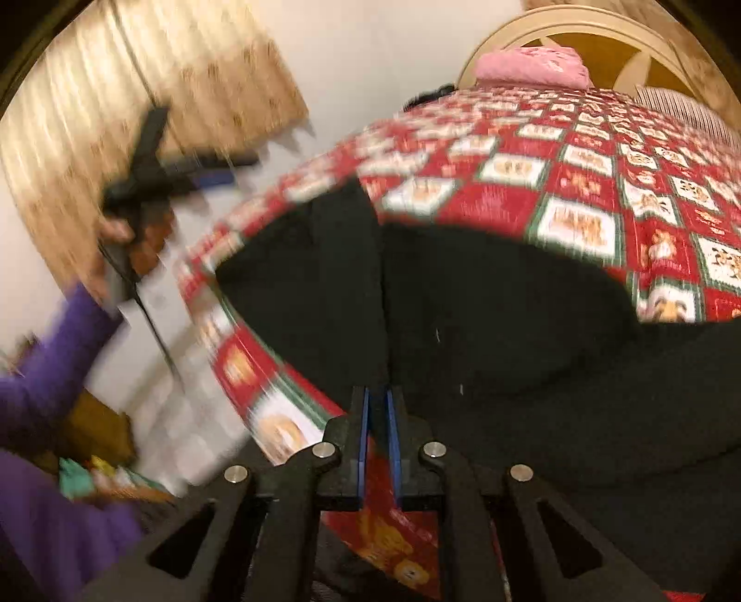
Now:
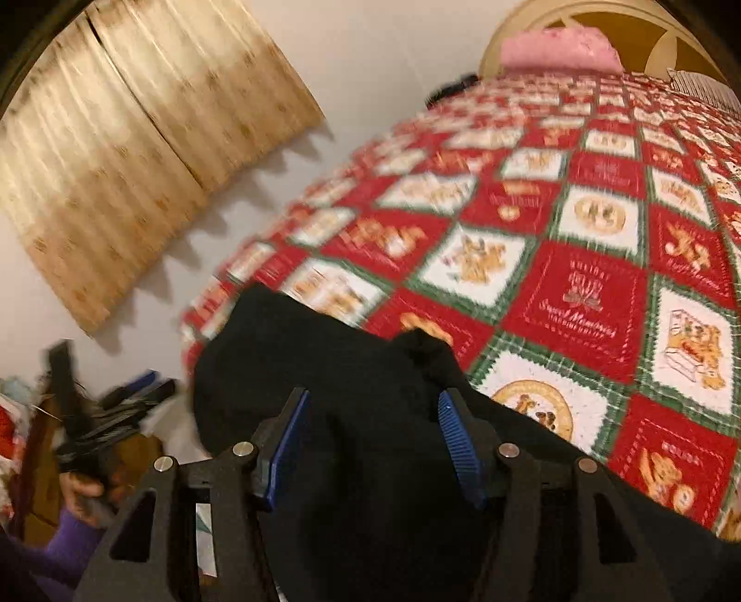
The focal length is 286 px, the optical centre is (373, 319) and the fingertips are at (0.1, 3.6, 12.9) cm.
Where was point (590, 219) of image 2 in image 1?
[504, 169]
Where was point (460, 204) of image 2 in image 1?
[414, 167]
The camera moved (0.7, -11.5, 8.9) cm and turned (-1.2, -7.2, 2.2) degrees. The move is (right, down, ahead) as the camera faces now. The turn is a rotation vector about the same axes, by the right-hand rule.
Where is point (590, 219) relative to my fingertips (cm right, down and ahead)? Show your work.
In image 1: (504, 169)
Lens distortion: too large to triangulate
Depth by eye ≈ 17.8 cm
Right of the camera ≈ 18.3 cm
Down from the camera ≈ -8.4 cm
From the fingertips = (right, down, depth) − fingertips = (18.3, -8.4, 17.8) − (0.1, 3.6, 12.9) = (18.2, -12.0, 4.9) cm
Would the fingertips close on that exact spot? no
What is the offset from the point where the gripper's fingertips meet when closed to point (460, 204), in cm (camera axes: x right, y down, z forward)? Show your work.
In image 1: (414, 167)
Lens distortion: too large to triangulate
Depth by eye ≈ 27.9 cm
Right of the camera ≈ 9.2 cm
Down from the camera ≈ -12.2 cm
From the fingertips = (right, down, depth) − fingertips = (9.2, -12.2, 27.9) − (0.1, 3.6, 12.9) = (9.1, -15.8, 15.0) cm
Would the fingertips close on that exact spot? no
